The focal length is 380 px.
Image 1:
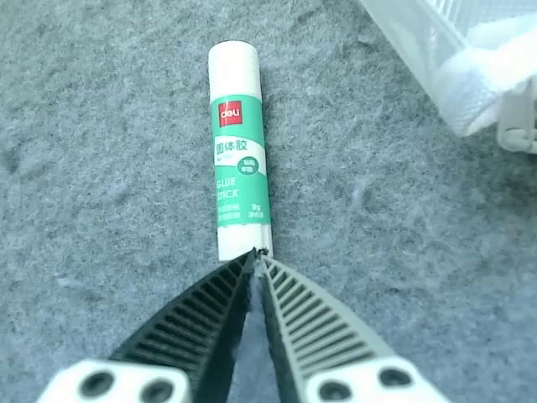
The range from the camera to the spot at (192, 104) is 6.5 in.
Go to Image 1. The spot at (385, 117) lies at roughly 5.6 in from the camera.
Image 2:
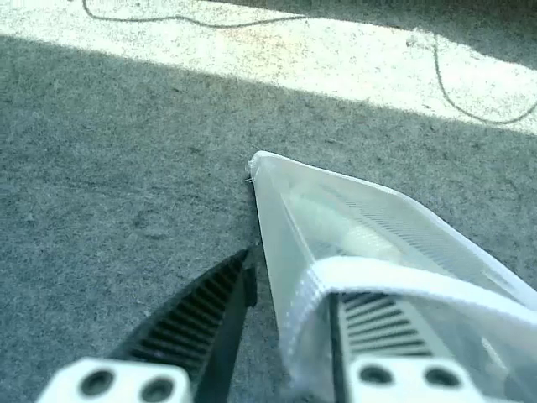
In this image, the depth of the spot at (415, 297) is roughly 3.9 in.
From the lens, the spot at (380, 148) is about 12.4 in away.
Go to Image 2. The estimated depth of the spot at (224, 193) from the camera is 11.9 in.
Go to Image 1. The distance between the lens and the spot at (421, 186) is 5.3 in.
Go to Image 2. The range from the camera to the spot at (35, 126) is 12.2 in.
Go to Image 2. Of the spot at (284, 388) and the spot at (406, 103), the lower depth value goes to the spot at (284, 388).
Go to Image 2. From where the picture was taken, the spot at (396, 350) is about 3.3 in away.
